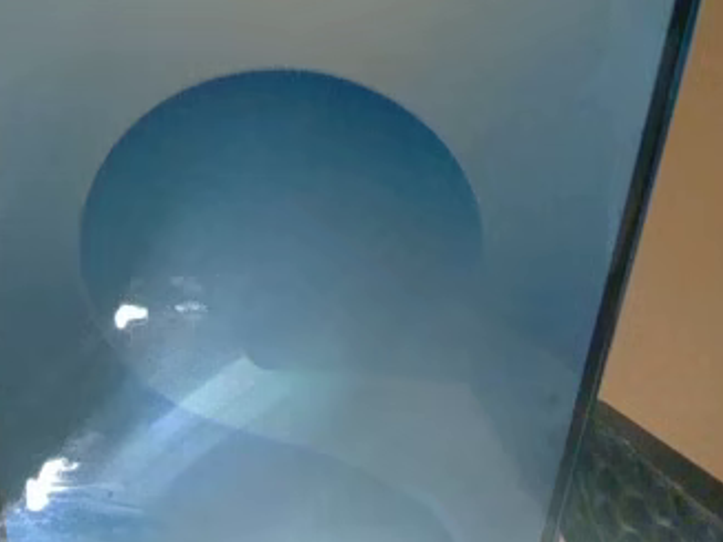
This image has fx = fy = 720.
1. How far laterally do the gripper fingers have to travel to be aligned with the phone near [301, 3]? [centimeters]
0.2 cm to the right
2. To point my fingers straight at the phone, up or down in my image?
Up
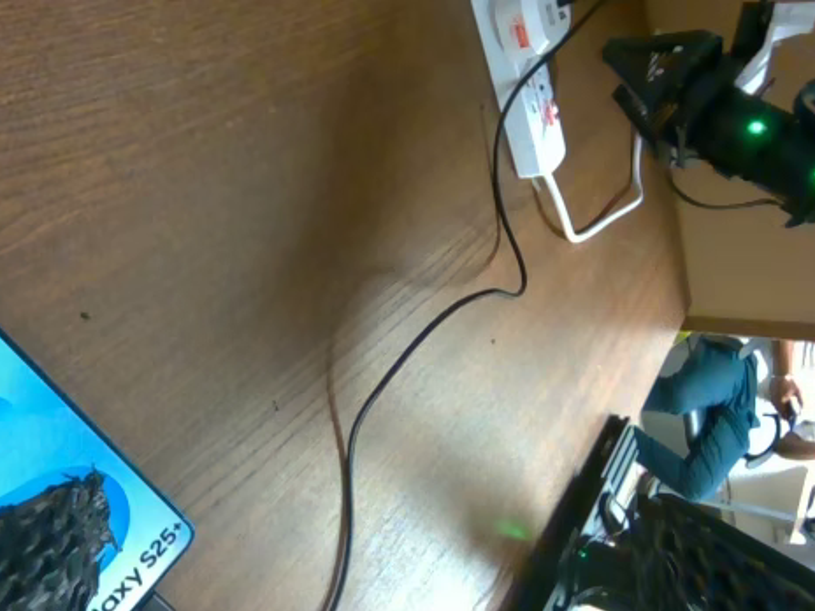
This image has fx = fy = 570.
3. How far laterally do the gripper fingers have to travel to be aligned with the power strip? [centimeters]
10.4 cm to the right
4. To point my fingers straight at the power strip, up or down in my image?
Up
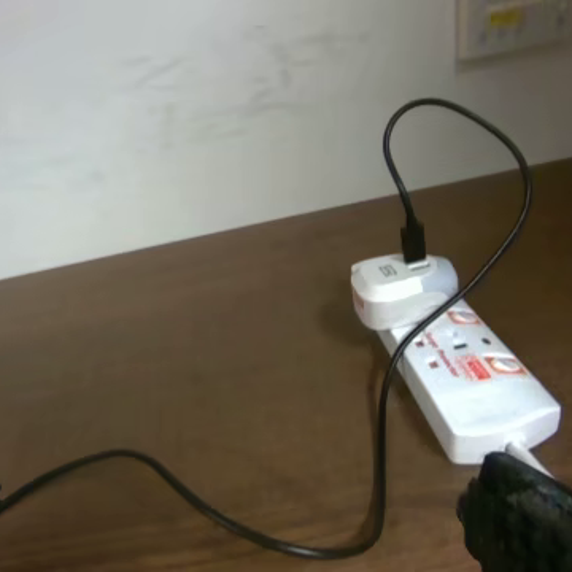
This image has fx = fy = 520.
5. How far laterally do the gripper fingers have to travel to be aligned with the power strip? [centimeters]
14.2 cm to the right
